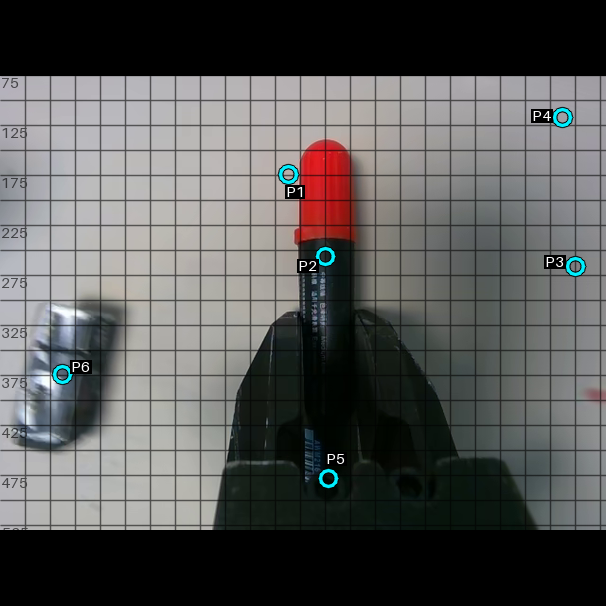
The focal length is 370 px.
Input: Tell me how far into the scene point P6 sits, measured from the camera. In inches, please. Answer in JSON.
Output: {"estimate_in": 4.4}
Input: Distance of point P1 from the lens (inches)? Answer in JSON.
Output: {"estimate_in": 4.9}
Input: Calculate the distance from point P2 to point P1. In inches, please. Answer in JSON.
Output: {"estimate_in": 1.4}
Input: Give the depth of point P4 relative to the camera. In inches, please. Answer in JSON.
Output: {"estimate_in": 4.8}
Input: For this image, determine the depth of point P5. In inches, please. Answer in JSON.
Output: {"estimate_in": 2.4}
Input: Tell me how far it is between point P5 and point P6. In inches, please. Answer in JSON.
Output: {"estimate_in": 3.6}
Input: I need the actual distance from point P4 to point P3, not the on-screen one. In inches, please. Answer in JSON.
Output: {"estimate_in": 2.0}
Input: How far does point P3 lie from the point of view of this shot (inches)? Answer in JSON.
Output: {"estimate_in": 4.6}
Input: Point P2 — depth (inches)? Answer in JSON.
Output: {"estimate_in": 4.3}
